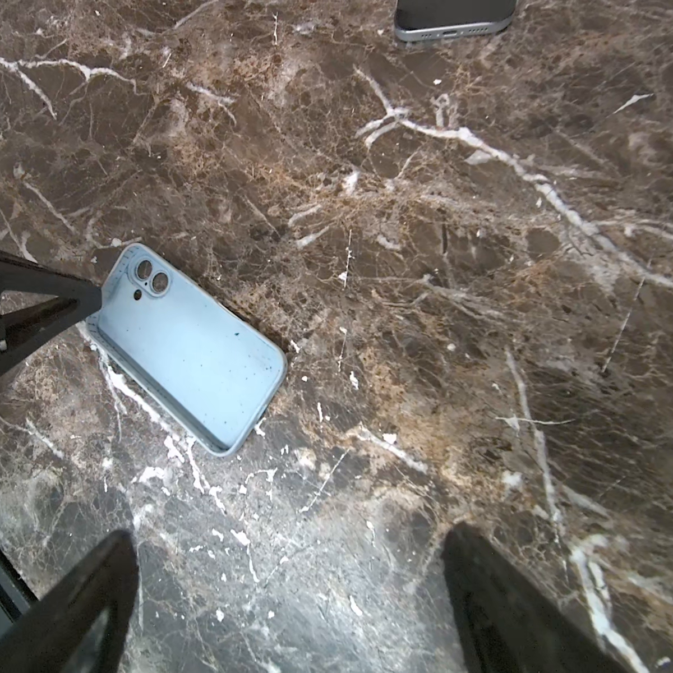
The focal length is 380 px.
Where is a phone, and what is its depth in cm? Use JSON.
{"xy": [421, 24], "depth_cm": 23.5}
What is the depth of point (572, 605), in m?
0.175
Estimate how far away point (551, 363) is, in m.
0.192
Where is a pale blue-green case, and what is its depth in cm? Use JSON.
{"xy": [204, 363], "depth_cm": 25.0}
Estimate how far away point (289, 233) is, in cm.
24.8
